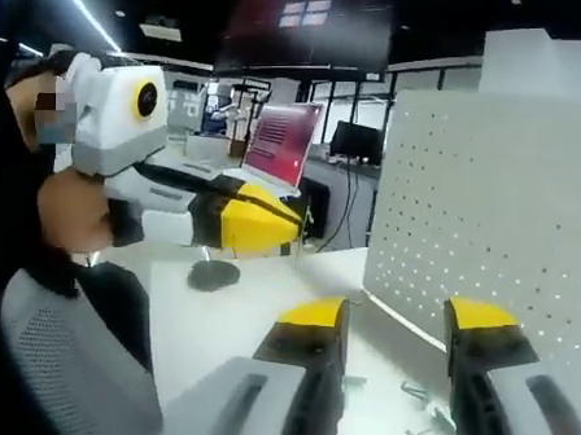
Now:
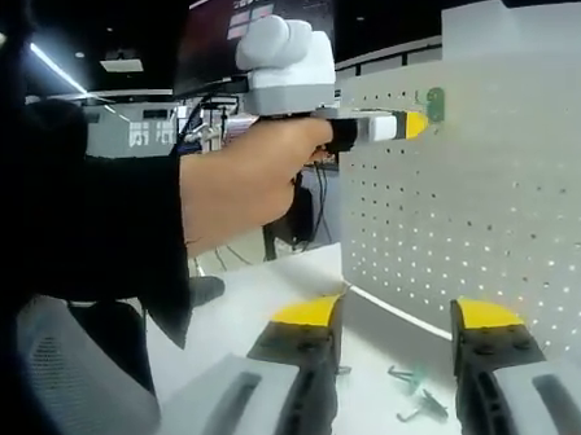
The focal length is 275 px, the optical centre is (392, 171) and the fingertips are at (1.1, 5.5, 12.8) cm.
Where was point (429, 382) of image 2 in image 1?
[441, 401]
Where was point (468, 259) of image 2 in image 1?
[481, 282]
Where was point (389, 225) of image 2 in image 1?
[411, 238]
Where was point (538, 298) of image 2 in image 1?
[540, 327]
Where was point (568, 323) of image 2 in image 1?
[565, 354]
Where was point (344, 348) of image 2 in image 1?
[352, 352]
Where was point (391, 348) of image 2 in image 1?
[406, 364]
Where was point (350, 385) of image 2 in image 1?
[363, 396]
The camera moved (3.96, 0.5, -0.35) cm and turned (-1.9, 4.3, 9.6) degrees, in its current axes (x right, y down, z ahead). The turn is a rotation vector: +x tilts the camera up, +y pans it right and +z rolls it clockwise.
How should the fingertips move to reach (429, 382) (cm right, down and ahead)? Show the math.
In image 1: (441, 401)
Lens distortion: too large to triangulate
Depth ≈ 24.9 cm
Right of the camera ≈ 4.4 cm
Down from the camera ≈ 24.7 cm
Offset = (right, down, depth) − fingertips = (4.4, 24.7, 24.9) − (1.1, 5.5, 12.8) = (3.3, 19.2, 12.1) cm
Between the fingers? no
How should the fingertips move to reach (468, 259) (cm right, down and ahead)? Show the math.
In image 1: (481, 282)
Lens distortion: too large to triangulate
Depth ≈ 30.8 cm
Right of the camera ≈ 9.2 cm
Down from the camera ≈ 10.5 cm
Offset = (right, down, depth) − fingertips = (9.2, 10.5, 30.8) − (1.1, 5.5, 12.8) = (8.1, 5.0, 18.0) cm
Between the fingers? no
